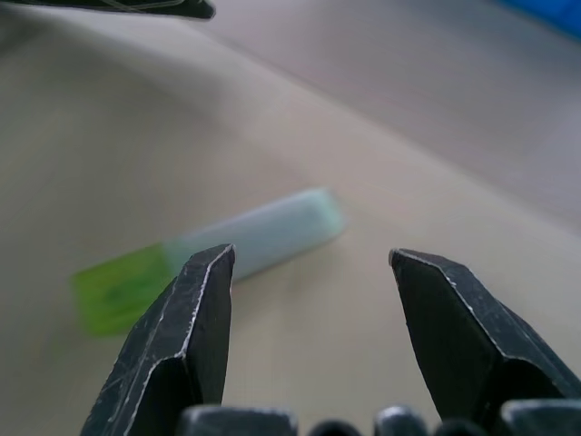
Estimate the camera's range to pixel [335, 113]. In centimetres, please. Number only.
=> 19.2
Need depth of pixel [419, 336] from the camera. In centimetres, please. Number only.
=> 8.5
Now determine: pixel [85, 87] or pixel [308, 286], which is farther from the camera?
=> pixel [85, 87]
